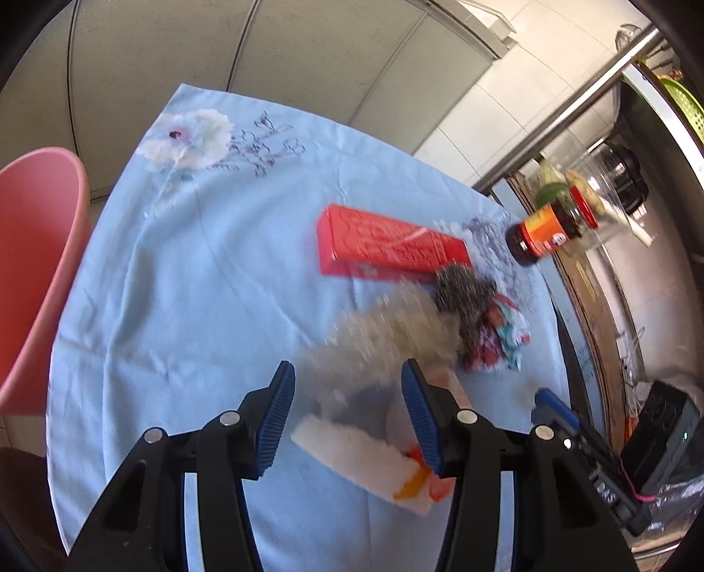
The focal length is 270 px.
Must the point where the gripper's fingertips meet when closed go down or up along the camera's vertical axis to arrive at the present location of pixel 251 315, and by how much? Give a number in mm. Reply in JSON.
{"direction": "up", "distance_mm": 26}

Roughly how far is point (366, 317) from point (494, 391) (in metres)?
0.16

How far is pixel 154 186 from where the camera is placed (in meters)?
0.14

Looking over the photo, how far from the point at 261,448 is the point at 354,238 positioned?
0.430 feet

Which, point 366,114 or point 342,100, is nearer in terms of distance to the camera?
point 342,100

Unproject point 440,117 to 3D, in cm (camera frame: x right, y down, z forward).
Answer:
(33.6, -68.1, 81.6)

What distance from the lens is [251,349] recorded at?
13.6cm

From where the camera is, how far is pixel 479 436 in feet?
0.22

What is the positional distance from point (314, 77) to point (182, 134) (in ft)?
1.82

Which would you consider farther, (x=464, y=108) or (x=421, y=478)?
(x=464, y=108)

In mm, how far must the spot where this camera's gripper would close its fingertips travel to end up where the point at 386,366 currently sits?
18

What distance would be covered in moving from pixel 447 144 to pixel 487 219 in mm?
758

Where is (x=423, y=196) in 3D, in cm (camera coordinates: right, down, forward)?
(7.7, -10.8, 26.6)

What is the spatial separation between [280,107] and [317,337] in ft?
0.73

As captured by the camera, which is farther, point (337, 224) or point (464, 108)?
point (464, 108)

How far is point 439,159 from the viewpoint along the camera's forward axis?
36.17 inches

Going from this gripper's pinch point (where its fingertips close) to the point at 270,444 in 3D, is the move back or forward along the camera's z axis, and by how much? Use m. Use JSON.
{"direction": "back", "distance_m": 0.053}

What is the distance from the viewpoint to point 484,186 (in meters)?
0.44

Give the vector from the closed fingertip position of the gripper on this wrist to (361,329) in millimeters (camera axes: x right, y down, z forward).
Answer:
(6, -20, 2)

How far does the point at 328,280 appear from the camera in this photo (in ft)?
0.58

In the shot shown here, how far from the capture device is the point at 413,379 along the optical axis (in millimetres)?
105

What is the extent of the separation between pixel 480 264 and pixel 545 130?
1.034ft

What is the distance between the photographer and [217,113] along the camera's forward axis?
0.18 metres

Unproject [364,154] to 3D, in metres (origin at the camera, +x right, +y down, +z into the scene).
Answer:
(0.014, -0.145, 0.245)

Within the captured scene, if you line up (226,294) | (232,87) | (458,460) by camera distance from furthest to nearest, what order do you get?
(232,87) > (226,294) > (458,460)

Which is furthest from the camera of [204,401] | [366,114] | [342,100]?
[366,114]

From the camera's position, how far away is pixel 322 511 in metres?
0.11
